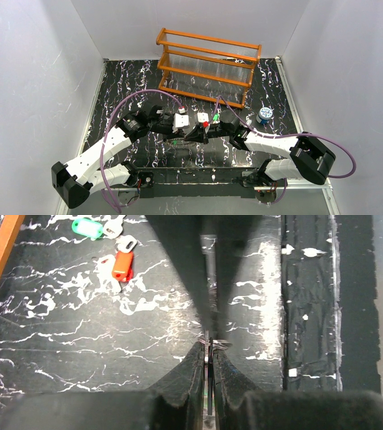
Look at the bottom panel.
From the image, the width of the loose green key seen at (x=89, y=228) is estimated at 2.6 centimetres.
